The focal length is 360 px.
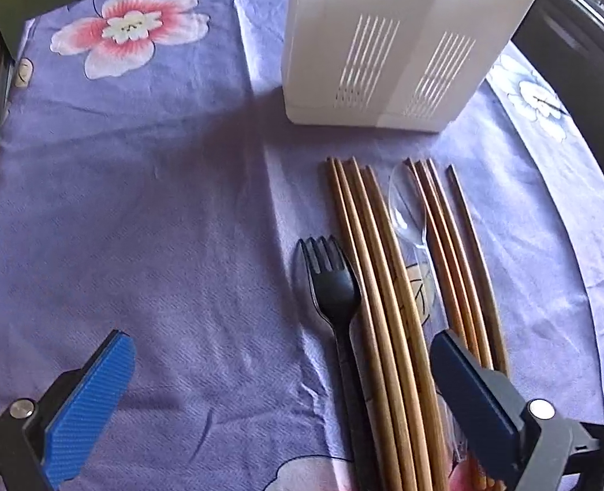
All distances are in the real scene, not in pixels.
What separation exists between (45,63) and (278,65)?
22.5 cm

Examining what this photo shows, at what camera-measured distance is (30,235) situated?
175 mm

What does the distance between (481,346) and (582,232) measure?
176 millimetres

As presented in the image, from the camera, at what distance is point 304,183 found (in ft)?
0.720

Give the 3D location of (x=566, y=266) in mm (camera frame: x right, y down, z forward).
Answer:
(216, 18, 231)

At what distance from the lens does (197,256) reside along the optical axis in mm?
190

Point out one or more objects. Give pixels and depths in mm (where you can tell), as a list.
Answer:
- clear plastic spoon (409, 215)
- purple flowered tablecloth (146, 226): 192 mm
- white slotted utensil holder (406, 12): 154 mm
- black plastic fork (336, 307): 182 mm

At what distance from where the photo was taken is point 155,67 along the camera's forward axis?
0.810ft

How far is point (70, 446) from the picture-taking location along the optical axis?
0.063 m

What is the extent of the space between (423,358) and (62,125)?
0.959ft

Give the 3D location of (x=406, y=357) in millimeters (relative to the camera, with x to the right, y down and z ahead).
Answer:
(57, 60, 181)

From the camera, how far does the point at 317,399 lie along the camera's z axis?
16.8 centimetres

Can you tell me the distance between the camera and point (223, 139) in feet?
0.738

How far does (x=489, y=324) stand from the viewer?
7.87 inches

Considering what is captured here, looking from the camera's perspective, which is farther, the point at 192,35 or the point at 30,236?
the point at 192,35

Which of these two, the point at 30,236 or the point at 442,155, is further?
the point at 442,155

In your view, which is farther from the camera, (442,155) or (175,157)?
(442,155)

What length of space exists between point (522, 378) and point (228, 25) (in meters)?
0.374
